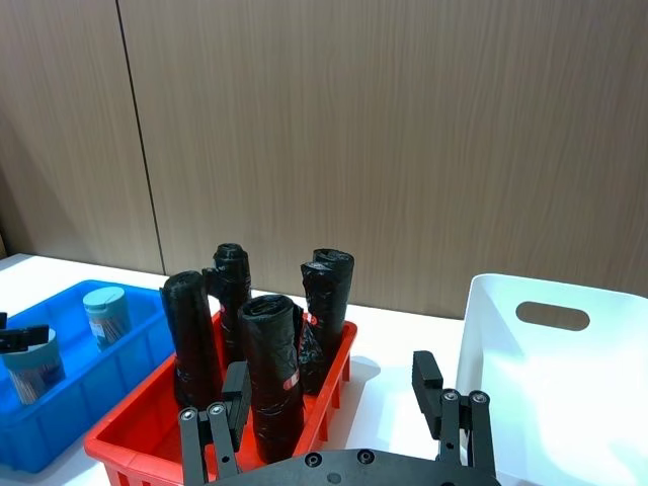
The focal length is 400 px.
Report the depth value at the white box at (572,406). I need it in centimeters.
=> 43.0 cm.
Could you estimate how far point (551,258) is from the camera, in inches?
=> 20.7 in.
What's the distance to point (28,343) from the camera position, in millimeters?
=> 374 mm.
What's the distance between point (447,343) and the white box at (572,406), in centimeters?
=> 15.9 cm.
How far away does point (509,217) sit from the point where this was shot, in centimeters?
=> 52.4 cm.
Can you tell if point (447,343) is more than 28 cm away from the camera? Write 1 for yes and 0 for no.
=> 1
